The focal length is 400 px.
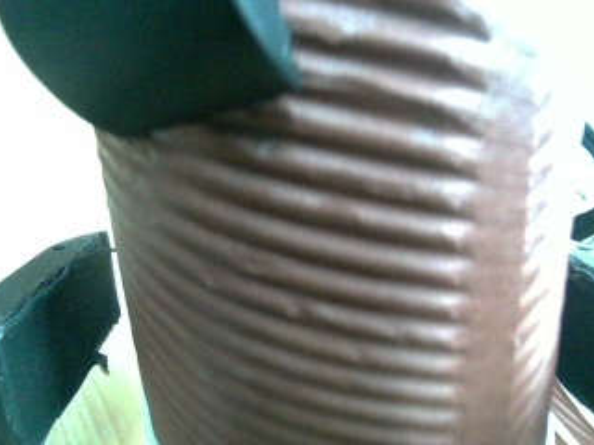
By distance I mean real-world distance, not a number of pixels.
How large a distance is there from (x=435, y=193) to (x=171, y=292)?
0.108ft

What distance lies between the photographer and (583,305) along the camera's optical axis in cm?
6.9

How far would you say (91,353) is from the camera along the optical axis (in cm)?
7.5

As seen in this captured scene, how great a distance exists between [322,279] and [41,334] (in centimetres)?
4.6

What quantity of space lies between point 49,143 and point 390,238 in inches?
6.00

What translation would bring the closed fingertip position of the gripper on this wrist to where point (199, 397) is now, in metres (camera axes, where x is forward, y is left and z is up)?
(-0.059, 0.017, -0.017)

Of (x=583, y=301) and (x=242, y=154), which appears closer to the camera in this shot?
(x=242, y=154)

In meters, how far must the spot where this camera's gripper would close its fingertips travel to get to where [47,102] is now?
0.13

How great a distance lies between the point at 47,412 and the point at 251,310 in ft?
0.14

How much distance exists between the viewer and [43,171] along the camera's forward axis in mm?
141

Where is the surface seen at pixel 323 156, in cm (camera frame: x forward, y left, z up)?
(4.0, -0.3, 0.6)

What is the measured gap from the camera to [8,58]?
0.517ft

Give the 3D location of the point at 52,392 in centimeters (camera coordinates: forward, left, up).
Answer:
(6.2, 3.9, -2.7)

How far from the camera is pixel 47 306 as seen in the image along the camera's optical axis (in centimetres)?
6.0

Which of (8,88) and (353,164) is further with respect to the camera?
(8,88)

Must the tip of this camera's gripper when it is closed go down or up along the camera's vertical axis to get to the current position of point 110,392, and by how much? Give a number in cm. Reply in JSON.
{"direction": "down", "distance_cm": 4.0}

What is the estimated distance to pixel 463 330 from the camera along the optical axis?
0.05 m

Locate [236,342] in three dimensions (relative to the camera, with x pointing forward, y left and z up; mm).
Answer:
(48, 7, -14)

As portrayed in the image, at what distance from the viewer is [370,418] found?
4.8cm

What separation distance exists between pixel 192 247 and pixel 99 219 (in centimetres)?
11.5

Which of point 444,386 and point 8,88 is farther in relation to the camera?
point 8,88

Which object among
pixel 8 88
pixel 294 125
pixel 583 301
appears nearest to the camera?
pixel 294 125

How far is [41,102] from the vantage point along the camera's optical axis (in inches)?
6.19

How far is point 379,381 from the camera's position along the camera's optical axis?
0.05 meters

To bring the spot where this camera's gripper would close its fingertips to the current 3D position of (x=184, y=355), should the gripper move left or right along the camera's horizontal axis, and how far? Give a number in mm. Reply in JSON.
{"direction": "left", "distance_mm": 18}

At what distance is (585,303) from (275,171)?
61mm

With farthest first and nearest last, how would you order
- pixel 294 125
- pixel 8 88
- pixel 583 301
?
1. pixel 8 88
2. pixel 583 301
3. pixel 294 125
